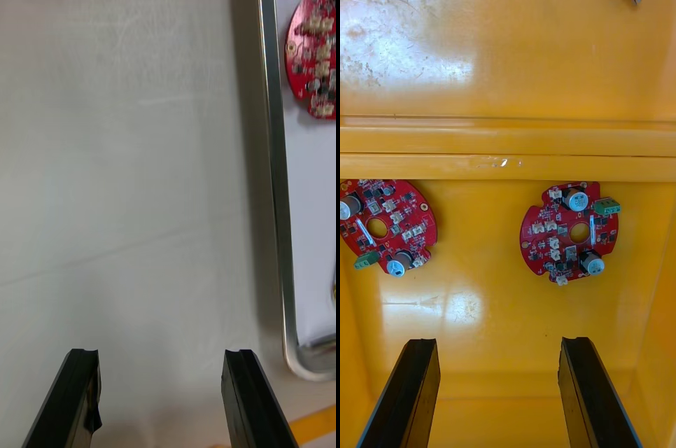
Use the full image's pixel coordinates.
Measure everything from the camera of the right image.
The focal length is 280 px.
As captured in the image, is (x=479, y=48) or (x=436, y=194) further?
(x=436, y=194)

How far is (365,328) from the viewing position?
0.282 meters

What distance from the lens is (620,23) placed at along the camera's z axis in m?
0.195

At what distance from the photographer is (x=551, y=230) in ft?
0.764

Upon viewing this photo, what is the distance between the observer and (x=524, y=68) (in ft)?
0.666

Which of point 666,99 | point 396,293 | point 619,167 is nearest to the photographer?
point 619,167

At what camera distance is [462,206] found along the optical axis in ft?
0.778

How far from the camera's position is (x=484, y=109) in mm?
212

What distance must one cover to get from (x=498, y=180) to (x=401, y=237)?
95mm

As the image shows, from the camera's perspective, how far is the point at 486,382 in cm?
31.0

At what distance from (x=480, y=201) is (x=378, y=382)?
0.806ft

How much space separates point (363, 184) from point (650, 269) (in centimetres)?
27.1

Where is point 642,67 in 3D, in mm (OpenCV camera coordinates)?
(107, -113, 205)

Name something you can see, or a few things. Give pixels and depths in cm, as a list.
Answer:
- yellow bin (500, 309): 27.5 cm

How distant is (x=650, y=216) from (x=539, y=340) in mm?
168

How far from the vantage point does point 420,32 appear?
0.193 meters

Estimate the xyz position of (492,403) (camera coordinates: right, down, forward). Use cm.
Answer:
(-1.0, 21.6, 31.5)

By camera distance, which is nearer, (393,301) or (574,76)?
(574,76)
